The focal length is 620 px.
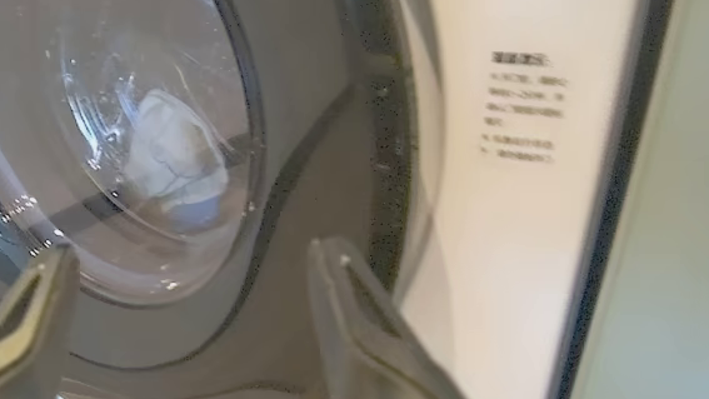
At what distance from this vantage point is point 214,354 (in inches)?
14.68

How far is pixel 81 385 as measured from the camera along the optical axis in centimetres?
45.5

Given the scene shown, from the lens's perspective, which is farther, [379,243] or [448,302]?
[448,302]

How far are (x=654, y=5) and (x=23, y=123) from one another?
1.433 ft

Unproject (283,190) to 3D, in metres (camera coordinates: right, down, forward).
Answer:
(-0.035, -0.004, 0.301)

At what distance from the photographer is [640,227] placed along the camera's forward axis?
28.6cm

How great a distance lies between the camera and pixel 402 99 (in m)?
0.258

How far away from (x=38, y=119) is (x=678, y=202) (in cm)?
42.2

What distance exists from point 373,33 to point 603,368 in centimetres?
19.2

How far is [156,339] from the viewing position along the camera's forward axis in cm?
40.5

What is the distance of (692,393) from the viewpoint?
309 millimetres

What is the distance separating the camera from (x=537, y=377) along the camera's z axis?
334 millimetres

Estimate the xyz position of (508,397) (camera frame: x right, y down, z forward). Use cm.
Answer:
(7.6, 10.1, 34.6)

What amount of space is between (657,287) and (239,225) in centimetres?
19.7

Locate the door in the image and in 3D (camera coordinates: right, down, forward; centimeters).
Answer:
(300, 45), at (-2.3, -6.5, 26.2)

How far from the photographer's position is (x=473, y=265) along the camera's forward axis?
0.321 metres

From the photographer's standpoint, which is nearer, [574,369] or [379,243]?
[379,243]

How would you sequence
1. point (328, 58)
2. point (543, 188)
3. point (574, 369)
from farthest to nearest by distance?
point (574, 369) → point (543, 188) → point (328, 58)
